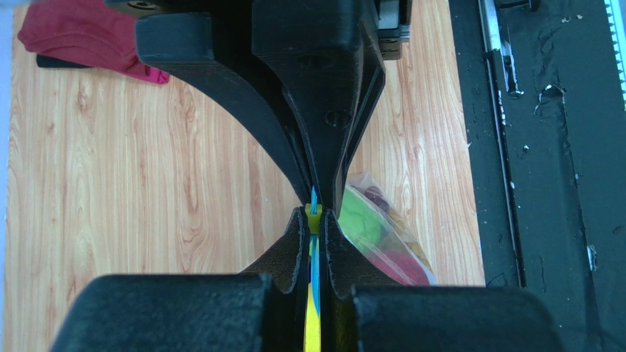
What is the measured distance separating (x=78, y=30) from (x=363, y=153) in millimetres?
451

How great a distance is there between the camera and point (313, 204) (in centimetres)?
14.2

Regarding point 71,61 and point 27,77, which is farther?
point 27,77

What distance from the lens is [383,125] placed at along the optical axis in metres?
0.391

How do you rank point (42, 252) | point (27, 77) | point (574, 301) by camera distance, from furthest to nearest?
1. point (27, 77)
2. point (42, 252)
3. point (574, 301)

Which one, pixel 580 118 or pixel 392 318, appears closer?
pixel 392 318

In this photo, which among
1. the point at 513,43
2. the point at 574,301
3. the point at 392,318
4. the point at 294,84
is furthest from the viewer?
the point at 513,43

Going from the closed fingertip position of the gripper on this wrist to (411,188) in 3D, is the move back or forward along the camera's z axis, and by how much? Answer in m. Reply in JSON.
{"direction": "forward", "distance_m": 0.227}

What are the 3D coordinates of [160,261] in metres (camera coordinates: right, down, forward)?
(-0.219, 0.116, 0.441)

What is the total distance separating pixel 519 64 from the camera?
0.361 metres

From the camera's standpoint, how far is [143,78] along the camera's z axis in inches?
18.11

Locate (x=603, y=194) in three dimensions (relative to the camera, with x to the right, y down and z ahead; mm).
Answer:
(298, 16, 327)

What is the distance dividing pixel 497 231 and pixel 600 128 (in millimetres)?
151

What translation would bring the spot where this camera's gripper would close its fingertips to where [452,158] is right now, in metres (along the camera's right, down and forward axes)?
(0.158, -0.043, 0.220)

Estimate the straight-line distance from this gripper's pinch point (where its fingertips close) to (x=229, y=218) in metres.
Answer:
0.301

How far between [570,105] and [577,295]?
0.662ft

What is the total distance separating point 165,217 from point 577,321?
1.666 ft

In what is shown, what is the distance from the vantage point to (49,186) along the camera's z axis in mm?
497

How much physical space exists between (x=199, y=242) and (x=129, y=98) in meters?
0.248

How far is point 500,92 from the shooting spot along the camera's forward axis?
36.5cm

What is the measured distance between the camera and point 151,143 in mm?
463

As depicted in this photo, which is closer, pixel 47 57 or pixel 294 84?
pixel 294 84

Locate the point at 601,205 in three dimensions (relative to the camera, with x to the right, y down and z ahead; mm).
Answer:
(296, 27, 327)

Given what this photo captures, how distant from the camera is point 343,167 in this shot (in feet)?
0.474

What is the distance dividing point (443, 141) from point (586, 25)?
195 mm

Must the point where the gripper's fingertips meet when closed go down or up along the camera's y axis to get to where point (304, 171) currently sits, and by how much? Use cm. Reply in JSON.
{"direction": "up", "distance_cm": 2.2}

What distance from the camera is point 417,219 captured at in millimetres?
371
